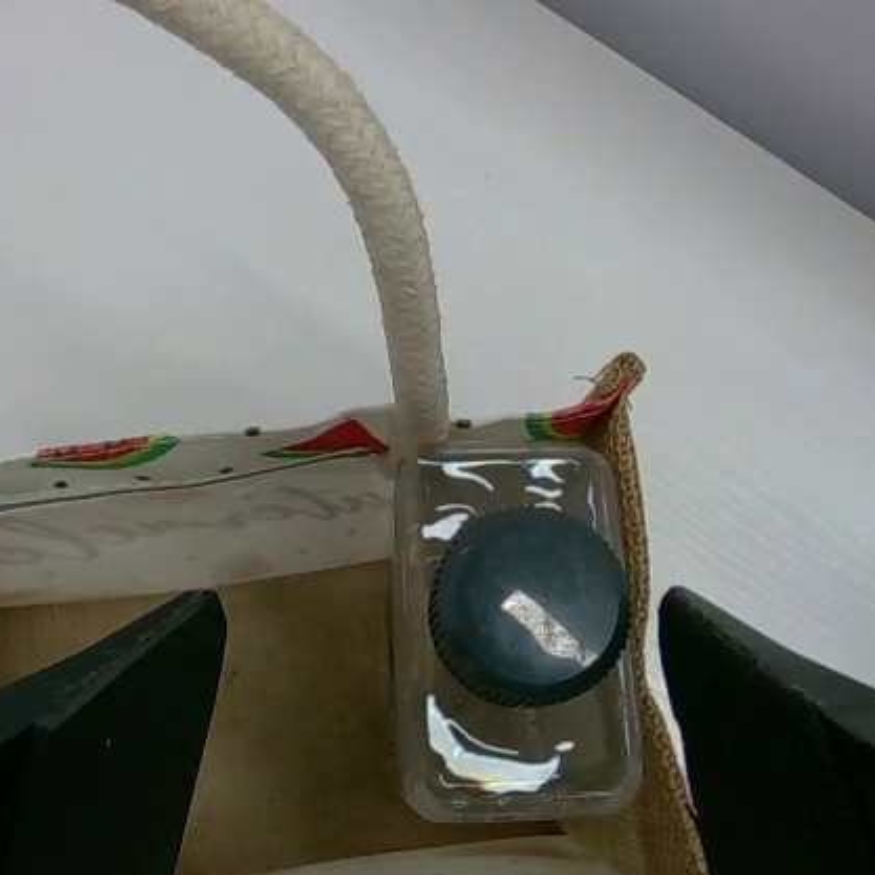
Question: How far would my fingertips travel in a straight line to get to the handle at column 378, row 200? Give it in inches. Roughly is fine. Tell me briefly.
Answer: It measures 3 in.

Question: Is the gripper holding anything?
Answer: No, its two black fingers are open and not gripping anything.

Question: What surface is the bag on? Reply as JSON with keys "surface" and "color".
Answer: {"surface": "flat, smooth surface", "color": "white"}

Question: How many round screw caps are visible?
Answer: Just one.

